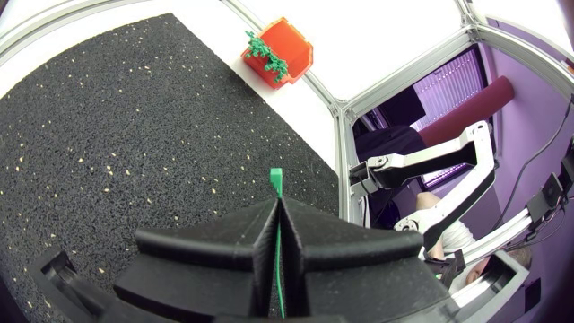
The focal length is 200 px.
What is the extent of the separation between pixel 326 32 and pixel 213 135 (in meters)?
0.609

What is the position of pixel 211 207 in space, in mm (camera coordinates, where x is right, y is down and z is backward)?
(-82, 74, -230)

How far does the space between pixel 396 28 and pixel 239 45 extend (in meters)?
0.570

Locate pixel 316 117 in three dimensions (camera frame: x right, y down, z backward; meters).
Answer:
(0.122, -0.095, -0.648)

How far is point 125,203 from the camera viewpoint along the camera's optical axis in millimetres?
154

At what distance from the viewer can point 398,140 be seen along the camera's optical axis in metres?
0.963

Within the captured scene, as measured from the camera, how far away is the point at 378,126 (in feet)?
5.256

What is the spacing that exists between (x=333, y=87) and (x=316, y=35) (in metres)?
0.224

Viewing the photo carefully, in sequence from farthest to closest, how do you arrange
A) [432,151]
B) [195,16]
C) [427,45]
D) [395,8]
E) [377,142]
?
[377,142]
[427,45]
[395,8]
[195,16]
[432,151]

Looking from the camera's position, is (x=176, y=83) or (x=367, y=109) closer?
(x=176, y=83)

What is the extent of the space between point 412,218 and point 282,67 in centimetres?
37.4

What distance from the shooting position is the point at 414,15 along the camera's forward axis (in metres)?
0.509

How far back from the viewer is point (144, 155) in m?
0.194

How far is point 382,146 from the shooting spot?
1.004m

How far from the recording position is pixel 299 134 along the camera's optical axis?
19.77 inches

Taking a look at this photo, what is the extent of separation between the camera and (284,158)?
1.284ft

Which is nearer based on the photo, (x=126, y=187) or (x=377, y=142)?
(x=126, y=187)

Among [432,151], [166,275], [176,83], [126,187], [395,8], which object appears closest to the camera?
[166,275]

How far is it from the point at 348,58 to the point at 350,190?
1.647ft

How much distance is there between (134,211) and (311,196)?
31.9 centimetres

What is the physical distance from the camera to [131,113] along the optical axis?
199 mm

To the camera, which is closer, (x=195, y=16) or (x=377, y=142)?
(x=195, y=16)

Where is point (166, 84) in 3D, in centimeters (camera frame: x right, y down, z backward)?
(-16.6, -9.1, -25.9)
